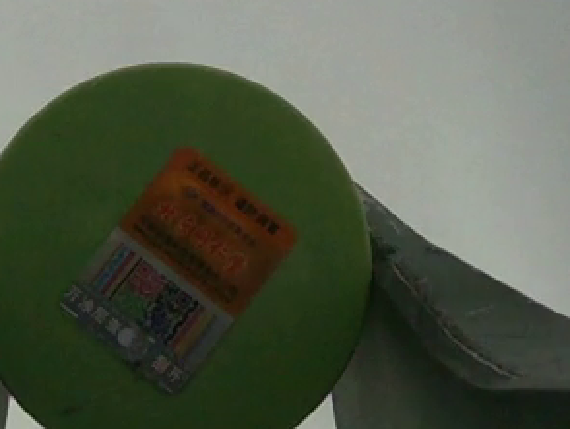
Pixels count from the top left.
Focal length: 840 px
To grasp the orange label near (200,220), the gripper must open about 17 millimeters.
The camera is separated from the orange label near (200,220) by 98 millimeters.
